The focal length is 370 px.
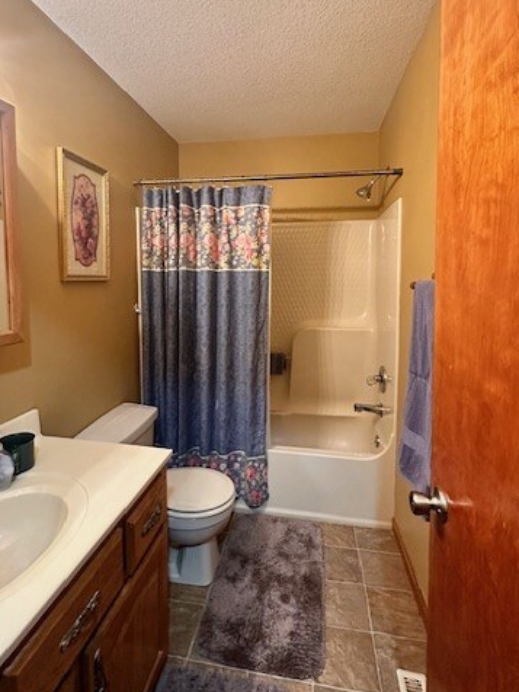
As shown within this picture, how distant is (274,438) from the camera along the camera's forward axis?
104 inches

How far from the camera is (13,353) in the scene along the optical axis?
4.03ft

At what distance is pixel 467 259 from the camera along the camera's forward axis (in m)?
0.69

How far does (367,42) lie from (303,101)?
22.1 inches

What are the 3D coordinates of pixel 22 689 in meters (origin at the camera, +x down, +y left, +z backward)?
(0.57, 0.41, -0.68)

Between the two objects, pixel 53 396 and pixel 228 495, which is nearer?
pixel 53 396

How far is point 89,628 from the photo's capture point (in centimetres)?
89

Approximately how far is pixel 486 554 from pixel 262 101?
2.18 meters

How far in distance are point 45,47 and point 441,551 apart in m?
2.02

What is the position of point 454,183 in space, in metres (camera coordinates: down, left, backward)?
(-0.33, -0.39, -0.72)

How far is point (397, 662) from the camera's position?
1536 mm

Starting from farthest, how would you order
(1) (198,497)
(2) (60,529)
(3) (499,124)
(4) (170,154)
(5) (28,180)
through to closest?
(4) (170,154) → (1) (198,497) → (5) (28,180) → (2) (60,529) → (3) (499,124)

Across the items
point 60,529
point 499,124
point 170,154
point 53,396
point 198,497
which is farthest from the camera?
point 170,154

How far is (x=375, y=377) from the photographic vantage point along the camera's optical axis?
2364 millimetres

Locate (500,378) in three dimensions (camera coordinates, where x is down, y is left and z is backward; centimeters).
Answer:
(4, -37, -60)

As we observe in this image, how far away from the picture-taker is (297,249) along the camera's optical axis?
2.72 meters

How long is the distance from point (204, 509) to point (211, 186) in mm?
1612

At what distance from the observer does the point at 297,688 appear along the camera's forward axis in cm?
143

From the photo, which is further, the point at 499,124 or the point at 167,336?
the point at 167,336

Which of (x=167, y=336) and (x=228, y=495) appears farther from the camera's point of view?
(x=167, y=336)

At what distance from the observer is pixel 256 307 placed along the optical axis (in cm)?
200

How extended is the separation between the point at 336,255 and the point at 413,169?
1081mm

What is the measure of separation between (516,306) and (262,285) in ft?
4.97
